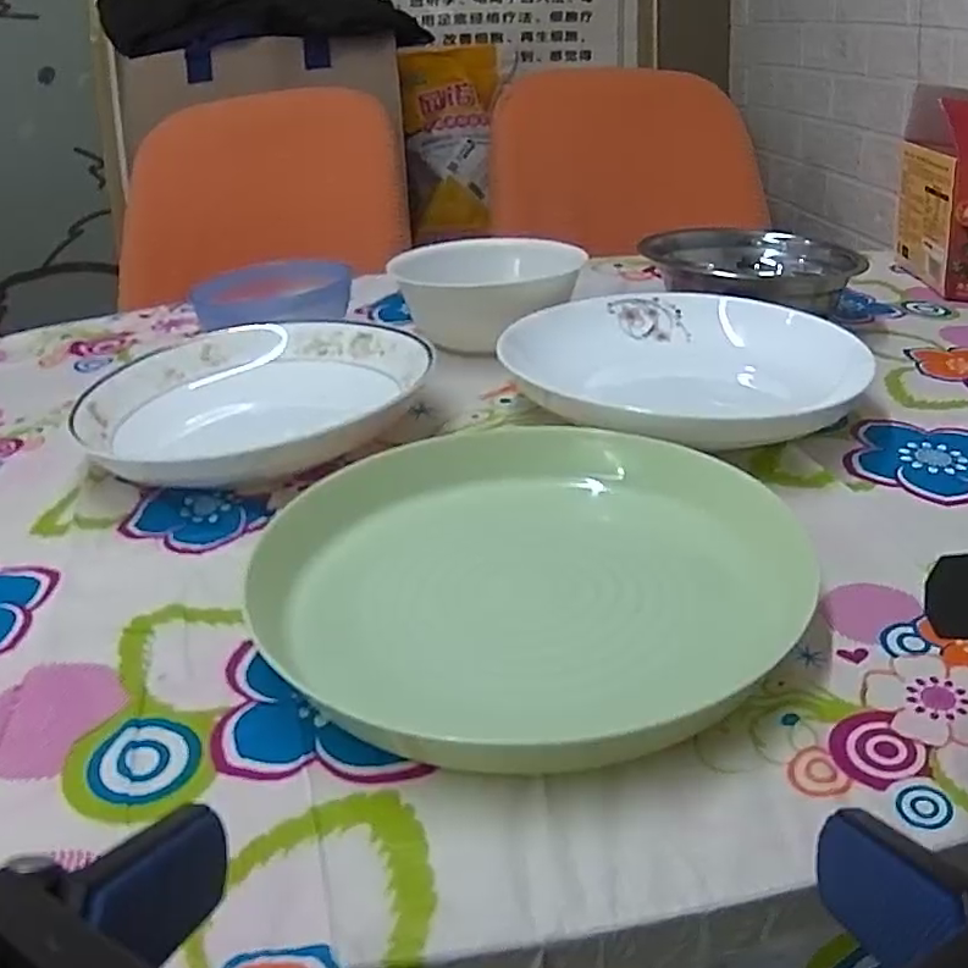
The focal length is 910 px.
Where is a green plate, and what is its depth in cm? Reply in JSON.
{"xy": [540, 599], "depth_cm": 29.3}
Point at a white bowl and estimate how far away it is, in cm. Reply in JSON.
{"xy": [465, 291], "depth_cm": 45.2}
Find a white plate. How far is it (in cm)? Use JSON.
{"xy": [682, 368], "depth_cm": 46.7}
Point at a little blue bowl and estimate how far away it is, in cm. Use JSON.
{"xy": [289, 302], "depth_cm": 46.7}
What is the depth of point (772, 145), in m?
1.308
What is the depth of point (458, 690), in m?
0.257
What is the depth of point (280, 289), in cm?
53.6
